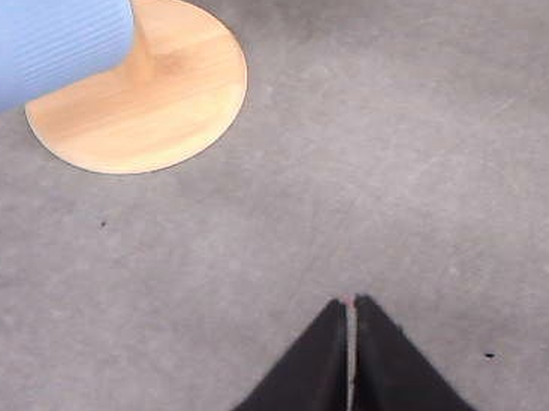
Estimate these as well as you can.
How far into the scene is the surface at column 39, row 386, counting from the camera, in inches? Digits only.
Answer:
15.7
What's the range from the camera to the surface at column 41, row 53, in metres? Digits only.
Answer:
0.318
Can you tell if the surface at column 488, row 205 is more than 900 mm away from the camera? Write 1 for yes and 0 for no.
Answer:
0
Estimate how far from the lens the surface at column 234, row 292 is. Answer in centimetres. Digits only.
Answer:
41.7
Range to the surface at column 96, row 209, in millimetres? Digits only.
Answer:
448
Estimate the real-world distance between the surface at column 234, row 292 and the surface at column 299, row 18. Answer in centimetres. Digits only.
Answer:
22.4
